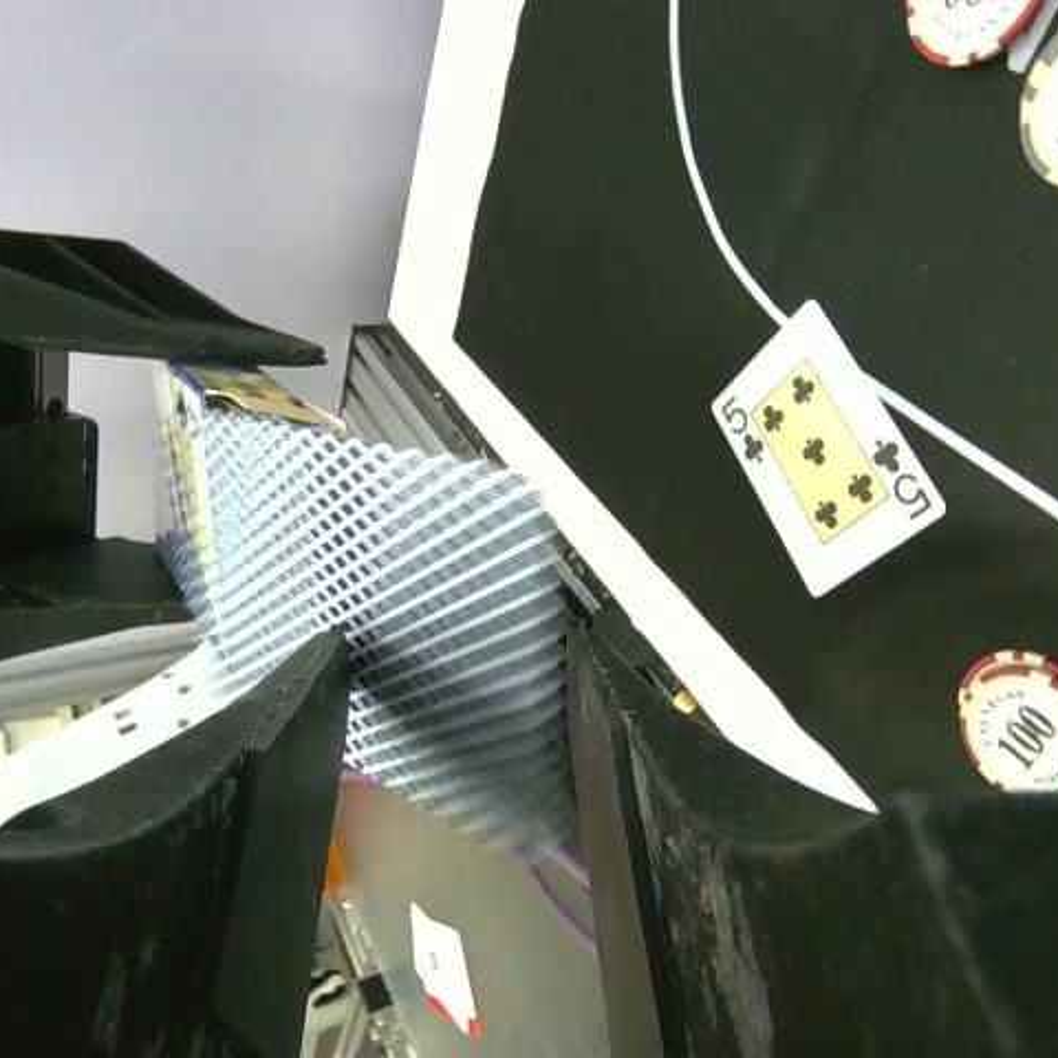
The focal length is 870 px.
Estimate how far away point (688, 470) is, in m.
0.362
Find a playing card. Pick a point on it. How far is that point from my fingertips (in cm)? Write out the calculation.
Where the fingertips would meet: pixel (457, 648), depth ≈ 14.9 cm
Playing card: pixel (843, 486), depth ≈ 29.7 cm
Forward = object depth - fingertip depth = 29.7 - 14.9 = 14.8 cm
Right of the fingertips ≈ 12.7 cm
Down from the fingertips ≈ -3.6 cm
Total distance = √(forward² + right² + down²) = √(14.8² + 12.7² + (-3.6)²) = 19.8 cm
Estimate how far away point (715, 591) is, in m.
0.358
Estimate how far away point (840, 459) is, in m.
0.297
